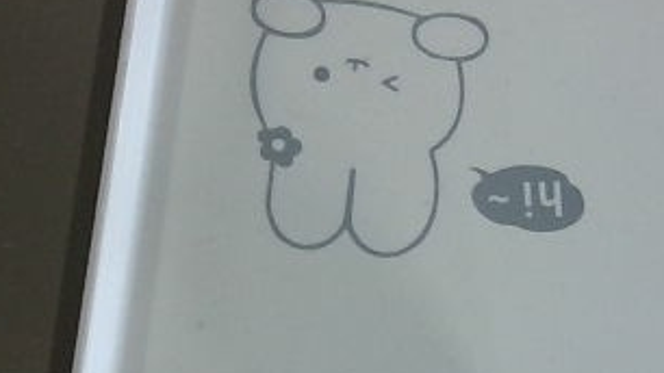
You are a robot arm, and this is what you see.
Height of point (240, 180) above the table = 0.0 inches
